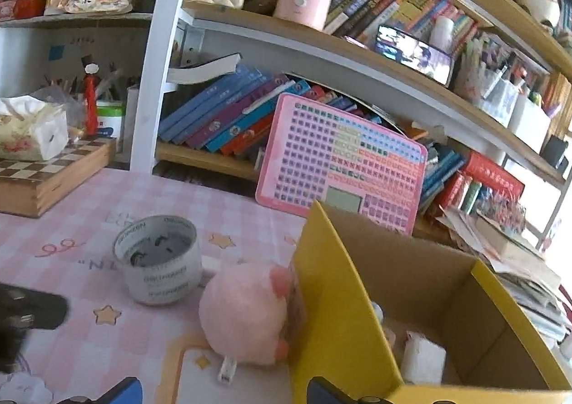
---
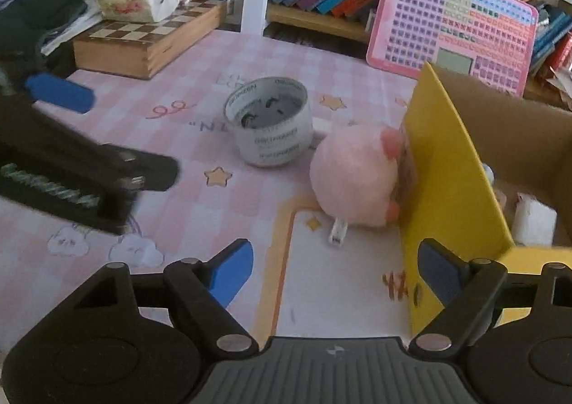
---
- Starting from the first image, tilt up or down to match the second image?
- Down.
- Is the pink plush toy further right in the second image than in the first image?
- Yes.
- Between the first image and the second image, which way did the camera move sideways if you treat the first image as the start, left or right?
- Left.
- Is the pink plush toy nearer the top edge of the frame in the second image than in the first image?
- Yes.
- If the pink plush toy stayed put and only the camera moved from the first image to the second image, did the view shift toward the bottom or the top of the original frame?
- The bottom.
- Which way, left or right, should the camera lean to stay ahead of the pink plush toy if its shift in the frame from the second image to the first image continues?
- Left.
